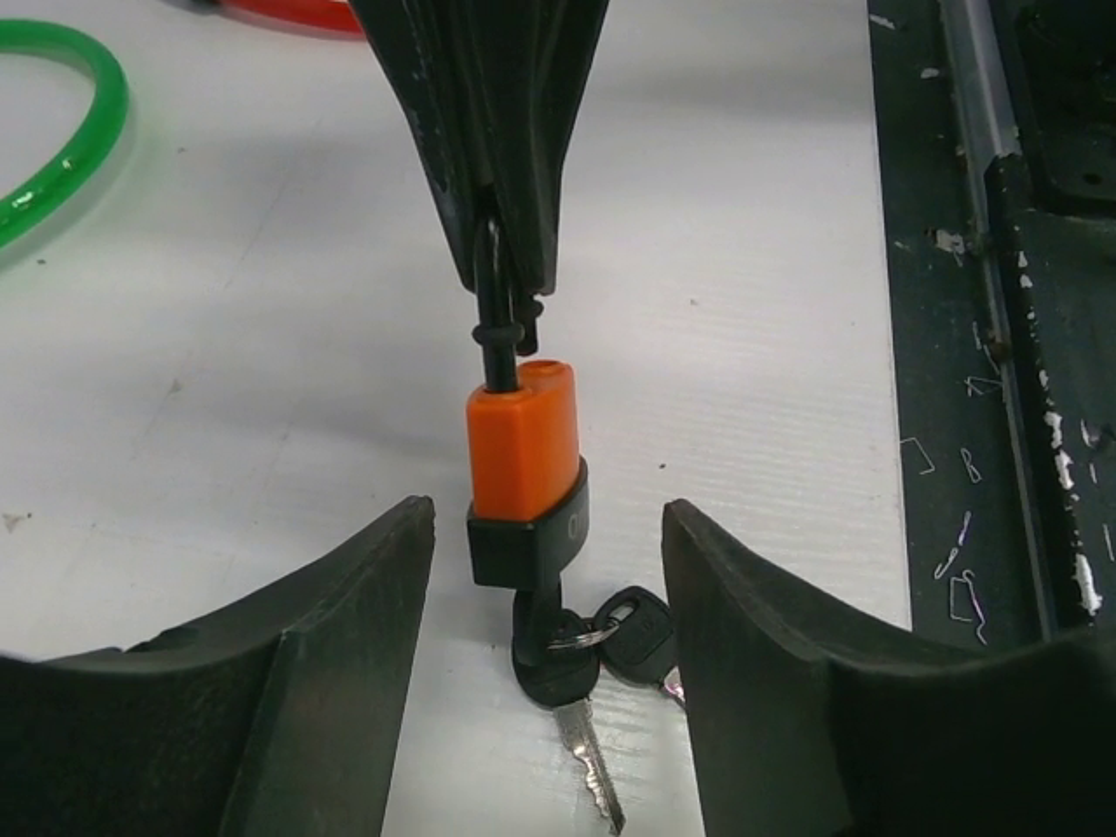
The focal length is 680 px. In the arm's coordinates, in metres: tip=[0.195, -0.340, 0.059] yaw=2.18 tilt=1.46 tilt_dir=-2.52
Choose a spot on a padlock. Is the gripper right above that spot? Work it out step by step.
Padlock: pixel (523, 445)
Where the gripper would land: (545, 512)
Error right in the picture ≈ -0.003 m
Error up in the picture ≈ 0.007 m
Picture right, in the arm's axes = (cos(yaw), sin(yaw)) = (cos(2.18), sin(2.18)) = (-0.572, 0.820)
Picture up, in the arm's axes = (-sin(yaw), cos(yaw)) = (-0.820, -0.572)
Move = error right × picture right + error up × picture up = -0.003 × (-0.572, 0.820) + 0.007 × (-0.820, -0.572) = (-0.004, -0.006) m
New position = tip + move = (0.195, -0.340) + (-0.004, -0.006) = (0.191, -0.346) m
Distance to move = √((-0.004)² + (-0.006)²) = 0.007 m
Lined up (within 0.02 m)? 0.007 < 0.02, so yes
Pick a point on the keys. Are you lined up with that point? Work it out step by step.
Keys: pixel (585, 654)
Where the gripper would land: (545, 512)
Error right in the picture ≈ 0.009 m
Error up in the picture ≈ -0.021 m
Picture right, in the arm's axes = (cos(yaw), sin(yaw)) = (cos(2.18), sin(2.18)) = (-0.572, 0.820)
Picture up, in the arm's axes = (-sin(yaw), cos(yaw)) = (-0.820, -0.572)
Move = error right × picture right + error up × picture up = 0.009 × (-0.572, 0.820) + (-0.021) × (-0.820, -0.572) = (0.012, 0.019) m
New position = tip + move = (0.195, -0.340) + (0.012, 0.019) = (0.207, -0.321) m
Distance to move = √(0.012² + 0.019²) = 0.022 m
Lined up (within 0.02 m)? 0.022 ≥ 0.02, so no
